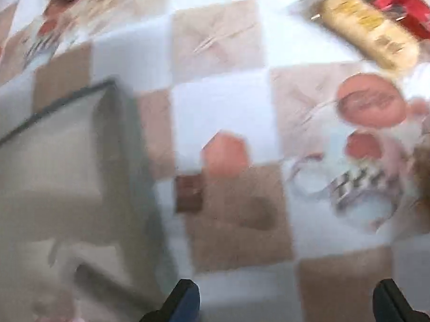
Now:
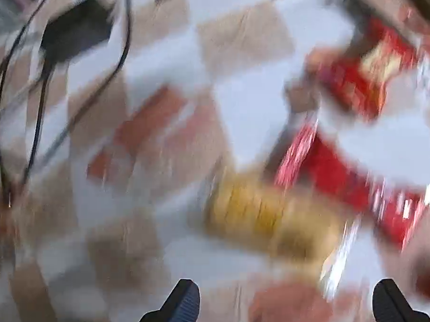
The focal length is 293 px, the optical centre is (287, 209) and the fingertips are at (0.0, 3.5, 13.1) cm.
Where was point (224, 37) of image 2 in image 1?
out of view
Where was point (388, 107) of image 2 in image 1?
out of view
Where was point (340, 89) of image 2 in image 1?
out of view
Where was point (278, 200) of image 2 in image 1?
[377, 14]
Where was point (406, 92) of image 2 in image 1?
out of view
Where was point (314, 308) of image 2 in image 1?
[392, 107]
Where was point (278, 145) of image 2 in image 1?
out of view
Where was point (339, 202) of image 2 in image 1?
[418, 34]
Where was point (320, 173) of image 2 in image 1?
[410, 7]
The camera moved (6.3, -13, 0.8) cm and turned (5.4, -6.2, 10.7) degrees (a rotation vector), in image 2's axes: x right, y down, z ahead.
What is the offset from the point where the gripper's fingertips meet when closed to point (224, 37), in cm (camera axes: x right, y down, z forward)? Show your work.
Match in image 1: out of view, so can't triangulate
Depth by eye ≈ 18.7 cm
Right of the camera ≈ -4.7 cm
Down from the camera ≈ -12.8 cm
From the fingertips = (right, down, depth) - fingertips = (-4.7, -12.8, 18.7) - (0.0, 3.5, 13.1) = (-4.7, -16.3, 5.6) cm
Would the fingertips close on that exact spot? no
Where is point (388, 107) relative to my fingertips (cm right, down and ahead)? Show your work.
Match in image 1: out of view, so can't triangulate
Depth by eye ≈ 17.9 cm
Right of the camera ≈ 6.7 cm
Down from the camera ≈ -6.8 cm
From the fingertips = (right, down, depth) - fingertips = (6.7, -6.8, 17.9) - (0.0, 3.5, 13.1) = (6.7, -10.3, 4.8) cm
Would the fingertips close on that exact spot? no
